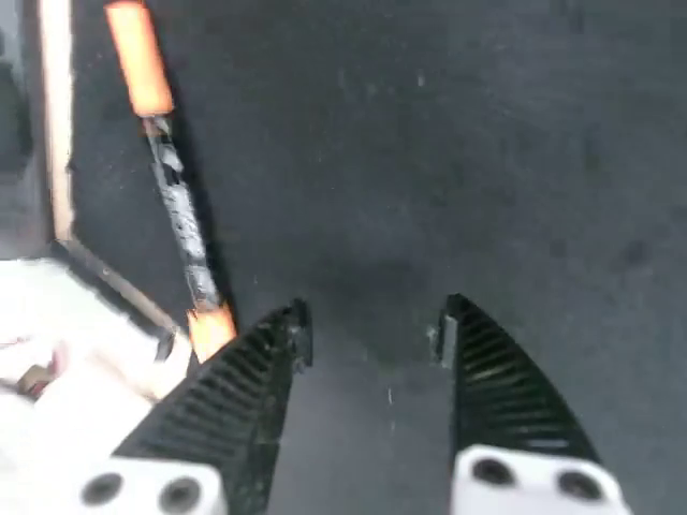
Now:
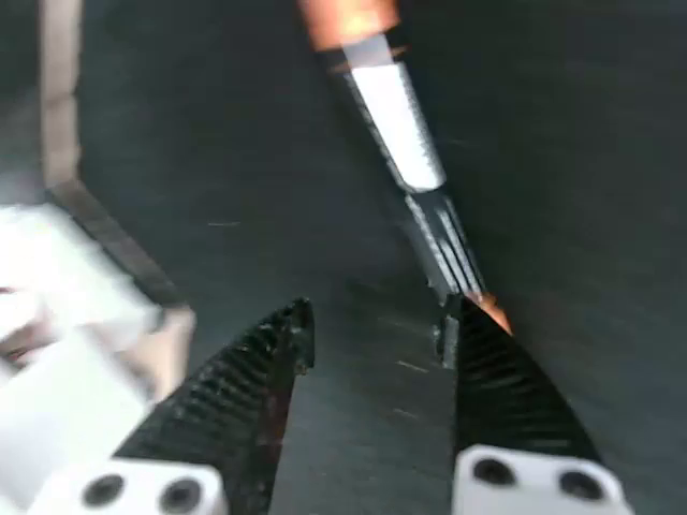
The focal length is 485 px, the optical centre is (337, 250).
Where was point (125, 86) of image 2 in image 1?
[115, 158]
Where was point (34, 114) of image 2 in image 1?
[33, 184]
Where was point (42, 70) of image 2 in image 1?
[39, 148]
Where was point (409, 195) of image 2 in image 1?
moved
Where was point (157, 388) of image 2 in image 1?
hidden
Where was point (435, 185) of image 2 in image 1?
moved
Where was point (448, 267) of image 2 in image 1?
moved
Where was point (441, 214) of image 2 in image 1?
moved
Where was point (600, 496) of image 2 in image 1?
on the gripper
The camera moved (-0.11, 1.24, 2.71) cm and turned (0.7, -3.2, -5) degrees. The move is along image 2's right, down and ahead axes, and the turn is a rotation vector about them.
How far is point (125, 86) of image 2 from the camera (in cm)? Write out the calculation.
Match in image 1: (115, 158)
Lens distortion: small
Corrected for the turn = (115, 158) rotated by (-0.7, 3.2, 5) degrees = (156, 149)
Shift in y = 149 − 86 = 63 px
Pixels from centre = 149 − 250 = -101 px
Depth = (focal length × move down − pixels from centre × move ahead) / shift = (485 × 1.24 − (-101) × 2.71) / 63 = (601.4 − (-273.71)) / 63 = 875.11 / 63 = 13.9 cm
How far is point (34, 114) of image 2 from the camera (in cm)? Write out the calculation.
Match in image 1: (33, 184)
Lens distortion: small
Corrected for the turn = (33, 184) rotated by (-0.7, 3.2, 5) degrees = (76, 168)
Shift in y = 168 − 114 = 54 px
Pixels from centre = 168 − 250 = -82 px
Depth = (focal length × move down − pixels from centre × move ahead) / shift = (485 × 1.24 − (-82) × 2.71) / 54 = (601.4 − (-222.22)) / 54 = 823.62 / 54 = 15.3 cm
